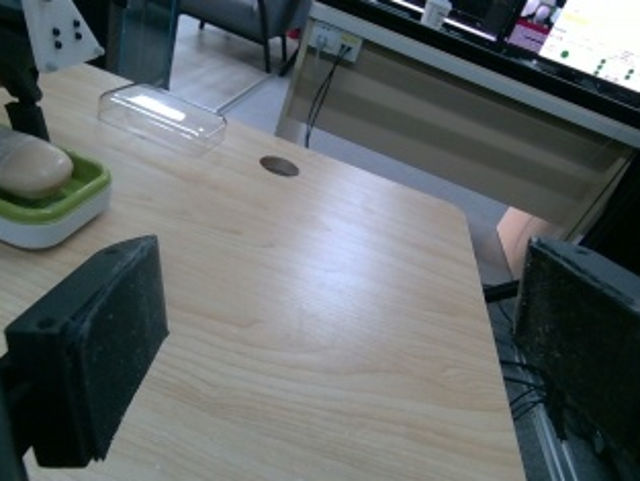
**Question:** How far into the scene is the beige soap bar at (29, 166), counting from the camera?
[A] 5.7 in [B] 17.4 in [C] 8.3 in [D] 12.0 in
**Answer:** D

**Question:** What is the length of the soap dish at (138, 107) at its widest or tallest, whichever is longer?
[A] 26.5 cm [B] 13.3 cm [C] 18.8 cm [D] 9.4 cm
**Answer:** B

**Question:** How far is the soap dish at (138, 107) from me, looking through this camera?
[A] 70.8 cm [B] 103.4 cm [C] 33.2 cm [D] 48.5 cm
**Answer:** D

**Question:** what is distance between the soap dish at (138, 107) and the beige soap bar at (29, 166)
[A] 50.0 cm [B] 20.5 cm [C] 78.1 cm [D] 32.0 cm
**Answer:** B

